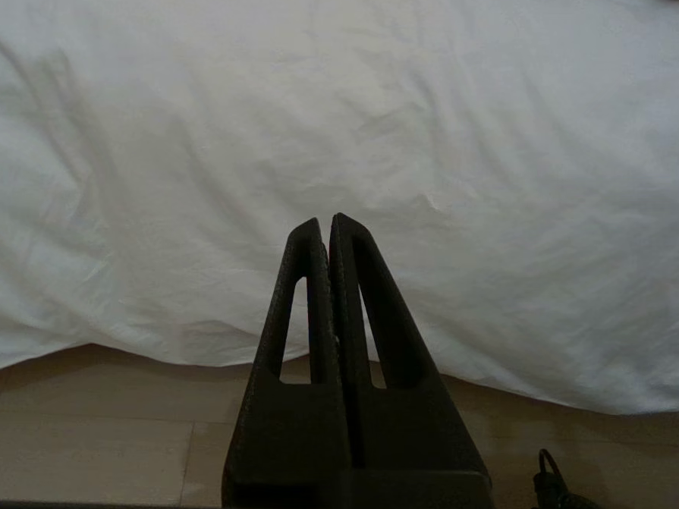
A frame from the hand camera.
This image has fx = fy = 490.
Need depth of pixel <625, 111> from the camera.
approx. 397 mm
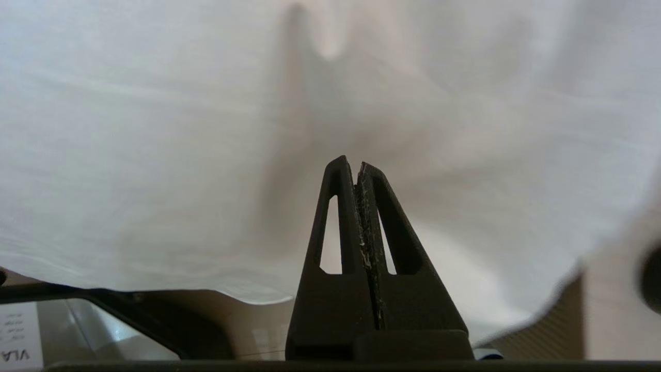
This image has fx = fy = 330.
Need depth of pixel <179, 348> from the camera.
approx. 484 mm
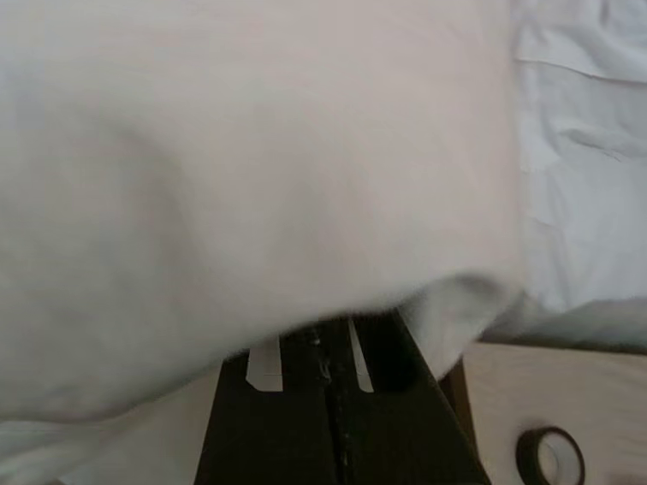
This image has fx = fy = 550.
Need depth of pixel <616, 56> from the camera.
approx. 472 mm
